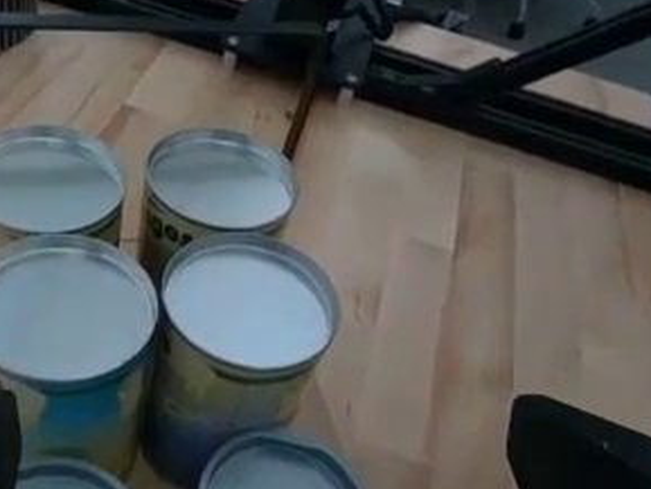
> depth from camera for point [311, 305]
27.8 cm
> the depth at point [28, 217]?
26.9 cm
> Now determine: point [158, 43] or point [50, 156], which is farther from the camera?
Point [158, 43]
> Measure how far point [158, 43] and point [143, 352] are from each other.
47.3 cm
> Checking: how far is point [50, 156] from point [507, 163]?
45.8 cm
